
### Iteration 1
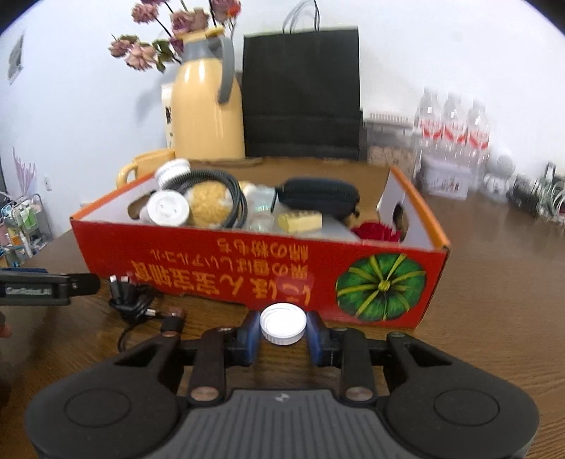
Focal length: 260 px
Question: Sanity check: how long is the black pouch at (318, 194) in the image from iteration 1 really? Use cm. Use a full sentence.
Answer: The span of the black pouch at (318, 194) in the image from iteration 1 along its longest direction is 6.8 centimeters.

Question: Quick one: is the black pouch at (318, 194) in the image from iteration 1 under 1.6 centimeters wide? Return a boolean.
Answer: false


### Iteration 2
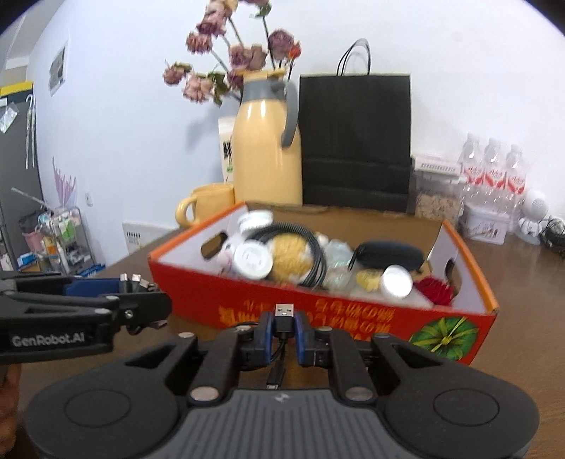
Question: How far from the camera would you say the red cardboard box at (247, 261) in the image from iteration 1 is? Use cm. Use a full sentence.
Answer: The red cardboard box at (247, 261) in the image from iteration 1 lies at roughly 16.9 centimeters from the camera.

